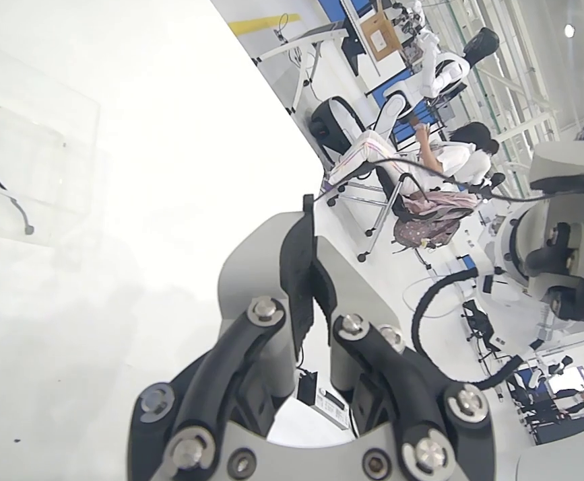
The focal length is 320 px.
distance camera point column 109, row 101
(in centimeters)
Around 28.8 centimeters.
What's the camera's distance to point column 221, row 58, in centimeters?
The camera is 50.5 centimeters from point column 221, row 58.
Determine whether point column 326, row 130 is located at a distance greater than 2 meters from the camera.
yes
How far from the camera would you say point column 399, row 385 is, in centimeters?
Estimated at 6.8 centimeters.
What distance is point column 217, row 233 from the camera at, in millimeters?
That's 335 millimeters.
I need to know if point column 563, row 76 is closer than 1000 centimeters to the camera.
yes
